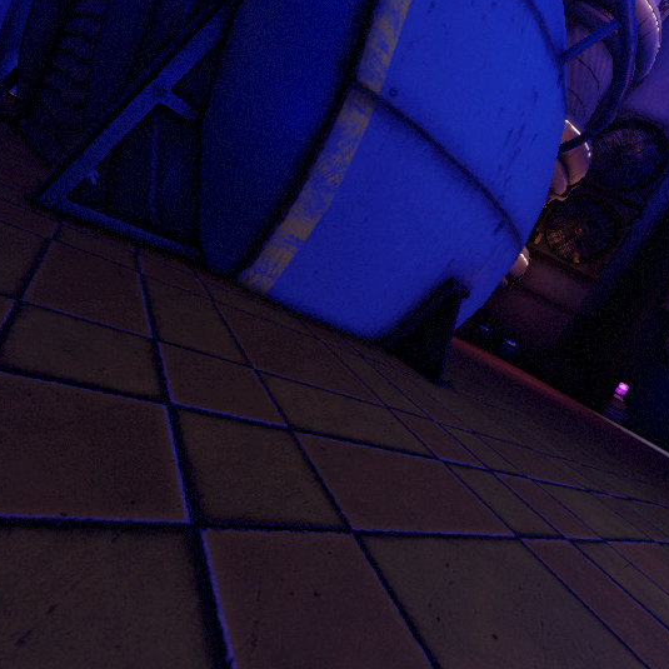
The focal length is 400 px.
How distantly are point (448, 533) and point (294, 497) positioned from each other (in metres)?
0.59

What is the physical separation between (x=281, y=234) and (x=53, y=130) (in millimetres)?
3406

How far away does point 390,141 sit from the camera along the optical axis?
114 inches

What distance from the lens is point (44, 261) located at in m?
1.65

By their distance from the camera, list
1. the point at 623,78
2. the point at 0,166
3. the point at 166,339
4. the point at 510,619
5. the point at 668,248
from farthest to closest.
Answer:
1. the point at 668,248
2. the point at 623,78
3. the point at 0,166
4. the point at 166,339
5. the point at 510,619

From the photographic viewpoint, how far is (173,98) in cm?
253

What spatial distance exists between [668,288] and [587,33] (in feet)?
40.5

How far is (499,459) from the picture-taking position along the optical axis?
2.55 meters

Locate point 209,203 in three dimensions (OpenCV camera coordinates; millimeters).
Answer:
(-958, -1009, 2968)

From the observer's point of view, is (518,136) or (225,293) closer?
(225,293)

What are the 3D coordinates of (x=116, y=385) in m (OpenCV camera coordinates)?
(-0.62, 0.14, 1.12)

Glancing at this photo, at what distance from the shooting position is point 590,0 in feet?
45.2

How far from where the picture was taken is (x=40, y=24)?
5089 mm

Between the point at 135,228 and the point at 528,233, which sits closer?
the point at 135,228

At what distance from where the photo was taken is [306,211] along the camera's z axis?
9.87 ft

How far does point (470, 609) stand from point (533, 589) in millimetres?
391

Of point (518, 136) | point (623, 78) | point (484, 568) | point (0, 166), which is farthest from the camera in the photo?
point (623, 78)

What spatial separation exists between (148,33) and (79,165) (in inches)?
42.4

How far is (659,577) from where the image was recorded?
2081 mm

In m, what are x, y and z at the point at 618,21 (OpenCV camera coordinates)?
(2.57, -2.84, 3.53)

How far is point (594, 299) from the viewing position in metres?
23.2

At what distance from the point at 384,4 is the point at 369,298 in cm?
219
